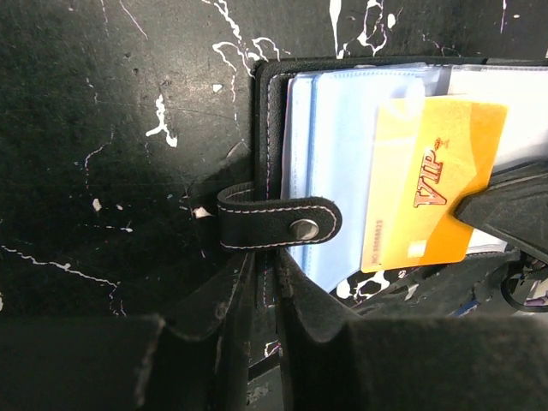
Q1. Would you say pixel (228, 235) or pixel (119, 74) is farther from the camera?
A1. Pixel (228, 235) is more distant.

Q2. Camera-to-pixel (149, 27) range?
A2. 9.7 centimeters from the camera.

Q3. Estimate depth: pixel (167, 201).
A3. That's 12.2 centimeters.

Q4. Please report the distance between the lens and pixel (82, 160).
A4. That's 10.3 centimeters.

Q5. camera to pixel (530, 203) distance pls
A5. Close to 15.9 centimeters.

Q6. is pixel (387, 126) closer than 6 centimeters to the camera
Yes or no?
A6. no

